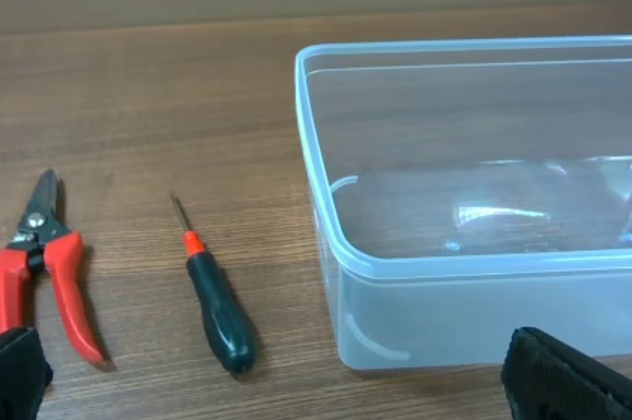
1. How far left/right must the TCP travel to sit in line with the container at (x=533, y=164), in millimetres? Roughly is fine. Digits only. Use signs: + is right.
198
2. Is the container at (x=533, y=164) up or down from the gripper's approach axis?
down
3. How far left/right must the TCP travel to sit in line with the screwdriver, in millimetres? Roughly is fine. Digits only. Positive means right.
-25
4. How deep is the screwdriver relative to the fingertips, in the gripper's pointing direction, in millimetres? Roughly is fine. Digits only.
116
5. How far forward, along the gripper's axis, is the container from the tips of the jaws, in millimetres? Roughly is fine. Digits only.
273
